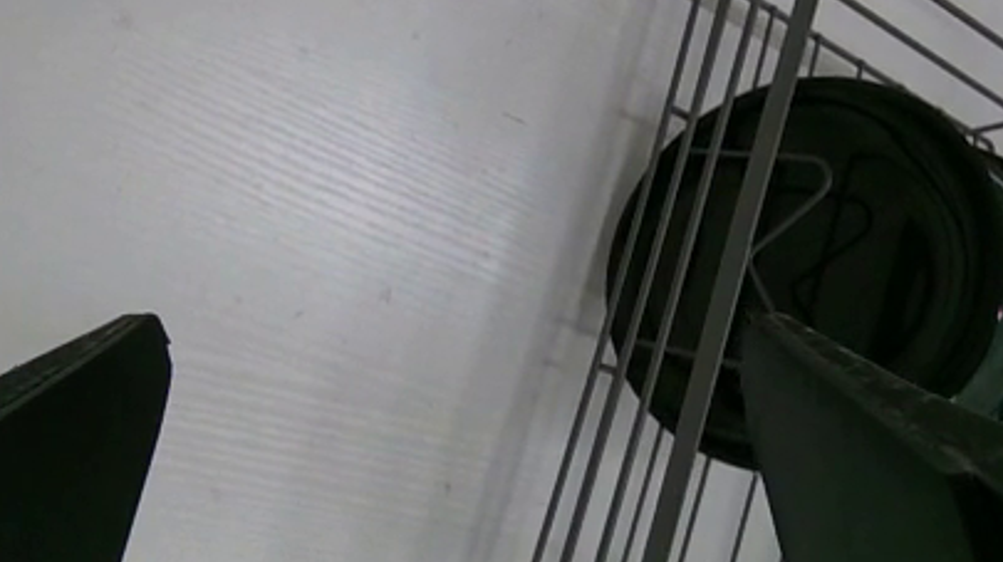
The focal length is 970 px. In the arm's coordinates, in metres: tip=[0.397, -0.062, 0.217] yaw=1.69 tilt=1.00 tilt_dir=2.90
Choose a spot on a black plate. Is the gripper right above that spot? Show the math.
Black plate: at (887, 266)
Spot straight below the gripper: (179, 287)
Error right in the picture ≈ 0.219 m
Error up in the picture ≈ 0.006 m
Picture right, in the arm's axes = (cos(yaw), sin(yaw)) = (cos(1.69), sin(1.69)) = (-0.119, 0.993)
Picture up, in the arm's axes = (-sin(yaw), cos(yaw)) = (-0.993, -0.119)
Move = error right × picture right + error up × picture up = 0.219 × (-0.119, 0.993) + 0.006 × (-0.993, -0.119) = (-0.032, 0.217) m
Goal = tip + move = (0.397, -0.062) + (-0.032, 0.217) = (0.365, 0.155) m
Length of the move = √((-0.032)² + 0.217²) = 0.219 m
Lined up (within 0.02 m)? 0.219 ≥ 0.02, so no
